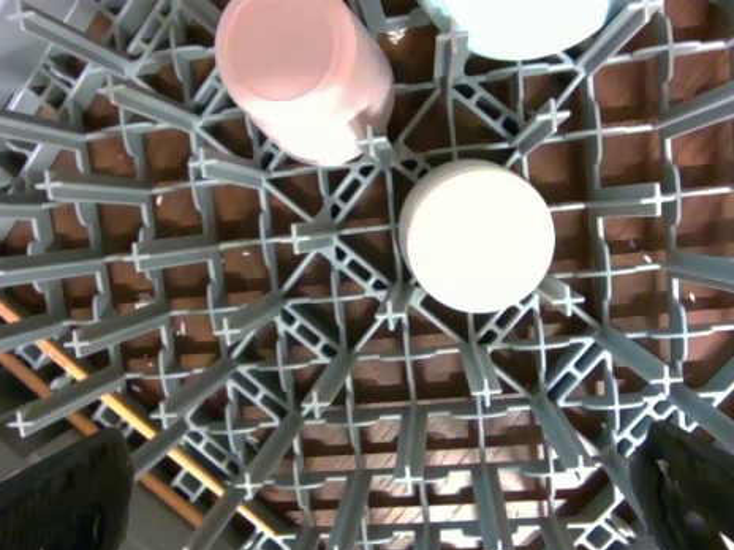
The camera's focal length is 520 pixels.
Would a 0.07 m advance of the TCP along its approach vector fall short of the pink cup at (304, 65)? Yes
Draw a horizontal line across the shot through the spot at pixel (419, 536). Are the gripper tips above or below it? Above
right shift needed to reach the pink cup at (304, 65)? No
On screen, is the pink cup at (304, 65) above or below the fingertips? Above
